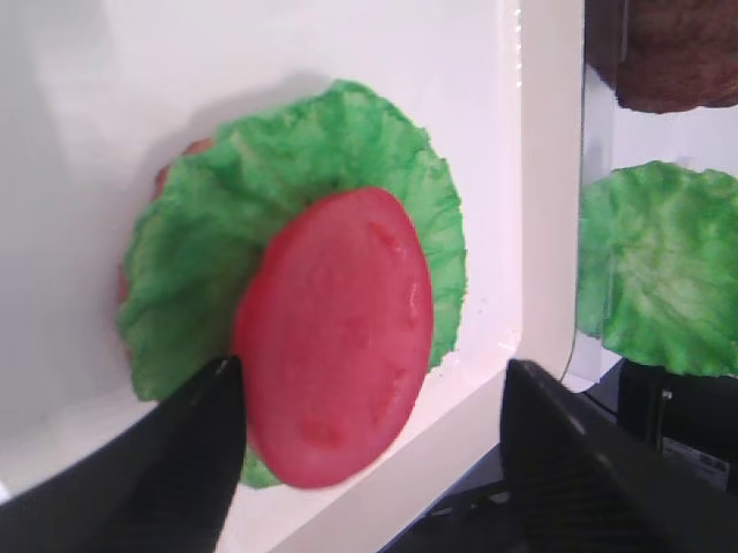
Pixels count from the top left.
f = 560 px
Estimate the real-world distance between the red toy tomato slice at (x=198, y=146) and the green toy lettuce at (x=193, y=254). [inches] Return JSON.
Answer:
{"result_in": 1.0}
